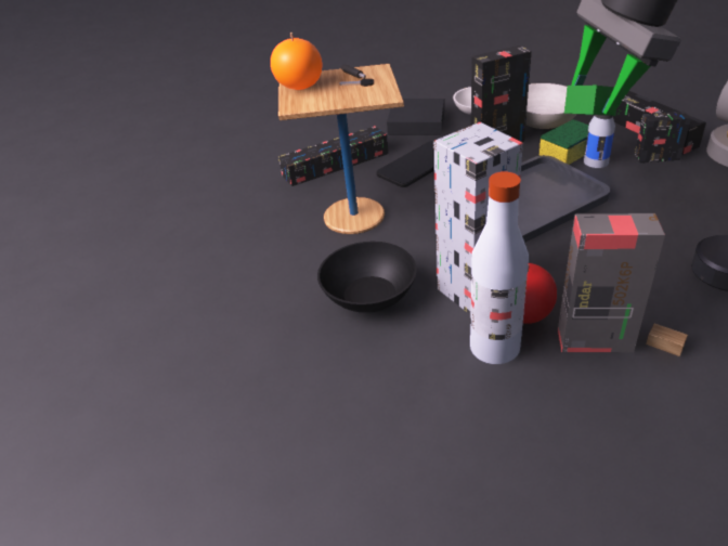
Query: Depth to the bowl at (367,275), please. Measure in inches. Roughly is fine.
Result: I'd estimate 33 inches.
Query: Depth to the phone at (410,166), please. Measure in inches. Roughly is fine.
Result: I'd estimate 42 inches.
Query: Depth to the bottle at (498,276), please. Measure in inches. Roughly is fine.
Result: I'd estimate 24 inches.
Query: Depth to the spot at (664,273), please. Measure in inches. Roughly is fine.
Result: I'd estimate 31 inches.
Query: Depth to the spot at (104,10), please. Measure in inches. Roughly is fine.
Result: I'd estimate 79 inches.
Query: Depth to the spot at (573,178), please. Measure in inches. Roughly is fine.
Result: I'd estimate 39 inches.
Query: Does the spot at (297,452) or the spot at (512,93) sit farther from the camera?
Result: That's the spot at (512,93).
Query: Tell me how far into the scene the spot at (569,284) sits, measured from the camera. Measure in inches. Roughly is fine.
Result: Close to 26 inches.
